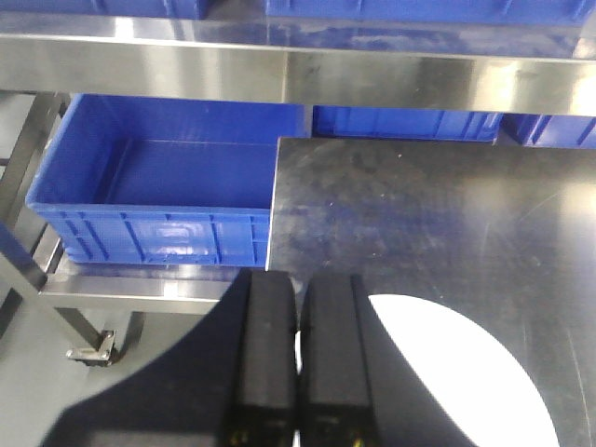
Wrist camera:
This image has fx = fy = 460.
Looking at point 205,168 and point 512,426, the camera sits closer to point 512,426.
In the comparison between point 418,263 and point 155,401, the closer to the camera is point 155,401.
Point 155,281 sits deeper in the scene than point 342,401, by 74.7 centimetres.
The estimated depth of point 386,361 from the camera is 8.3 centimetres.
